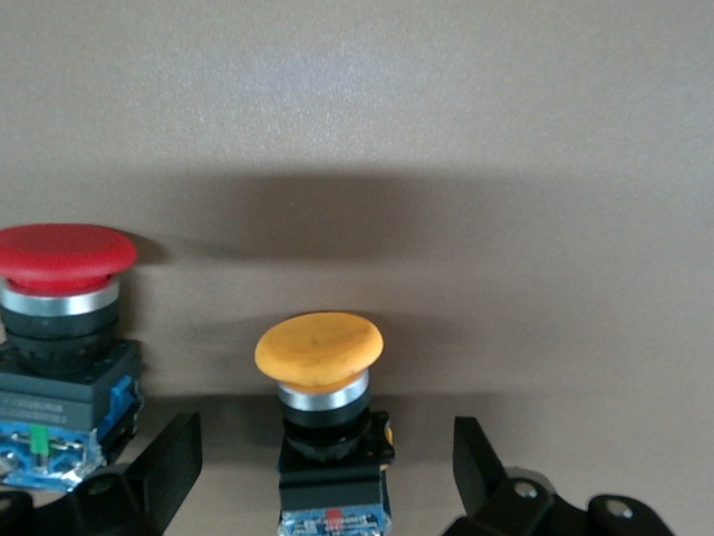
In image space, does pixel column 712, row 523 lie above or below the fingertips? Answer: below
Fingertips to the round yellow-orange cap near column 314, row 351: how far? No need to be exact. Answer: ~5 cm
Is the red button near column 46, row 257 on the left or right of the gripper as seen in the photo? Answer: left
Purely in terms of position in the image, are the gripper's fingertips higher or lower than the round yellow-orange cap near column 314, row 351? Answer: lower
